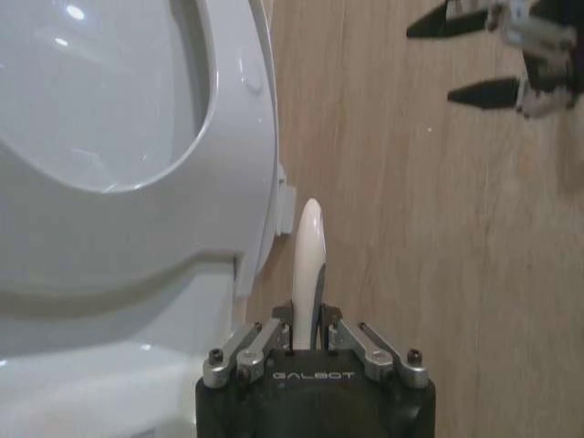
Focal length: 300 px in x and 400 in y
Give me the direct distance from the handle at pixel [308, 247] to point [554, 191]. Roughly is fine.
0.45 m
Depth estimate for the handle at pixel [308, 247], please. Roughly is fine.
0.19 m
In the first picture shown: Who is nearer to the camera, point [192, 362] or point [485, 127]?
Point [192, 362]
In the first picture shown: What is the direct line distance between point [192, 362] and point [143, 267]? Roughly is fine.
0.09 m
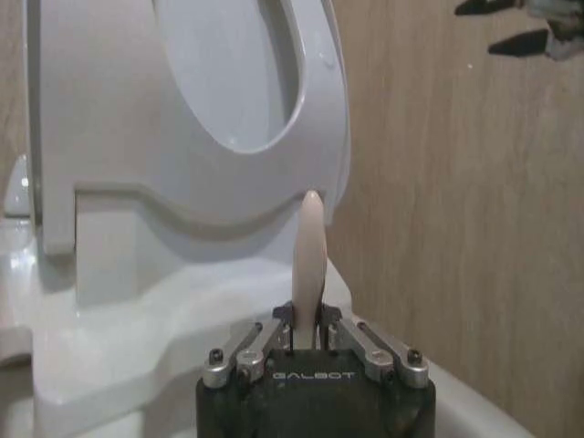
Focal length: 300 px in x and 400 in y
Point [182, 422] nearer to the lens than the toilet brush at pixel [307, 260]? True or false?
False
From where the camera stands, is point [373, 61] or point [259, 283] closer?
Point [259, 283]
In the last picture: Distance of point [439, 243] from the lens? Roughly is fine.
0.67 m
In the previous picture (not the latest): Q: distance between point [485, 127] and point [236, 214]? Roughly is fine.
0.43 m
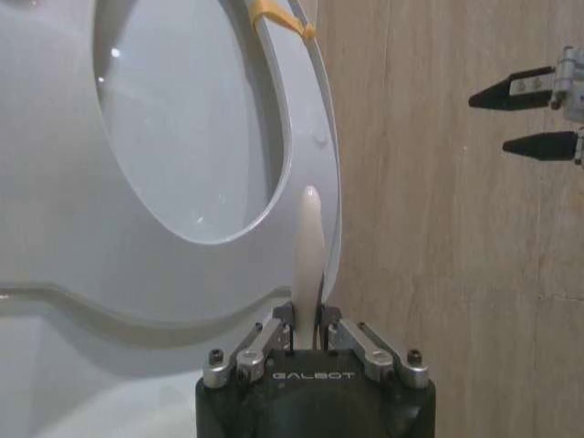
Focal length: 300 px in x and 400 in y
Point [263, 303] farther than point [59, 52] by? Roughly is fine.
0.11 m
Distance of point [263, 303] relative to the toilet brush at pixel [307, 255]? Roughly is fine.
0.16 m
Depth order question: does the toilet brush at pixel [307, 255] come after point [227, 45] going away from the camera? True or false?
False
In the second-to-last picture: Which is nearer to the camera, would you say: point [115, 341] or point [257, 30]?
Point [115, 341]
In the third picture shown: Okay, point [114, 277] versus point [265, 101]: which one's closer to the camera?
Point [114, 277]
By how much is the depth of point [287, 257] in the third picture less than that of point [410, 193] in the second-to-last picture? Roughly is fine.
0.37 m
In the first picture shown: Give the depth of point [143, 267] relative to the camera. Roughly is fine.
0.25 m
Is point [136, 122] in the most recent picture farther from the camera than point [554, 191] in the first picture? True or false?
False
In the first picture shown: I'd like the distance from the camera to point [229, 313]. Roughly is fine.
0.33 m
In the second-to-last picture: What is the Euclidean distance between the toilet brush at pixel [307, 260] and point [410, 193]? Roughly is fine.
0.59 m
